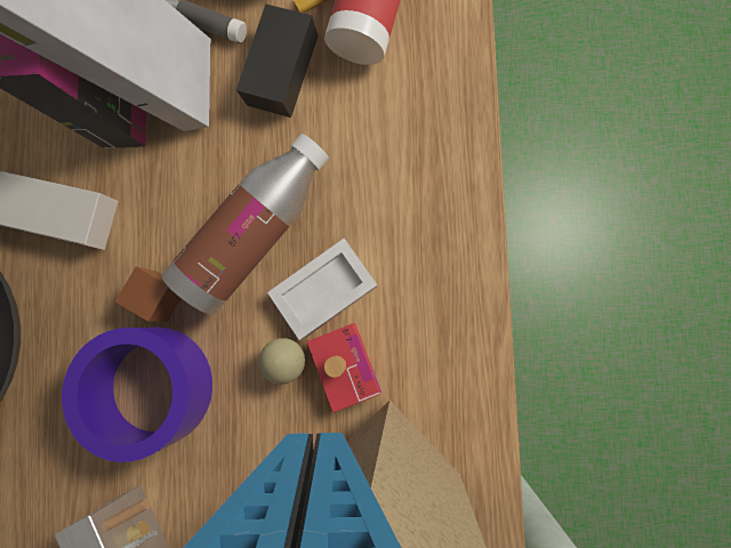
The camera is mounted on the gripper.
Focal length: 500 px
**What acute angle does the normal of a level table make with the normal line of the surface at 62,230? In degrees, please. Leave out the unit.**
0

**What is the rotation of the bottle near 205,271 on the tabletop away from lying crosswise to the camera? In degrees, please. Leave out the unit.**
50

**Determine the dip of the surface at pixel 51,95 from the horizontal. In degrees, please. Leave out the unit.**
90

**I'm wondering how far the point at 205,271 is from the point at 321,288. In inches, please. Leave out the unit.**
3.7

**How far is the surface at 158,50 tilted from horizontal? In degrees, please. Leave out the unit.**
75

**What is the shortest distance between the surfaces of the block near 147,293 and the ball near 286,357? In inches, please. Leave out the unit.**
3.5

